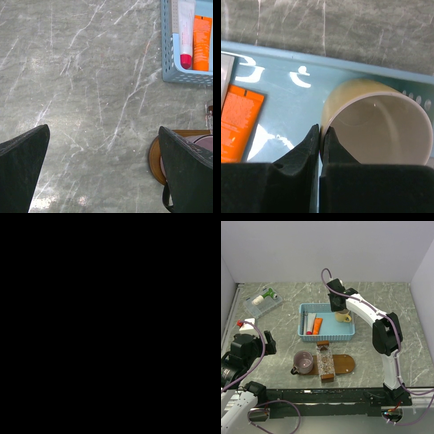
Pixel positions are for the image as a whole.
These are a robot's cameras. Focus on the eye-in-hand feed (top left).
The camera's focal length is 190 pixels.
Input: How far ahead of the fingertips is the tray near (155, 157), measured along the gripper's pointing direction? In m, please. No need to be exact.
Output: 0.06 meters
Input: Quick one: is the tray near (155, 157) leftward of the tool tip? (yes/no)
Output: no
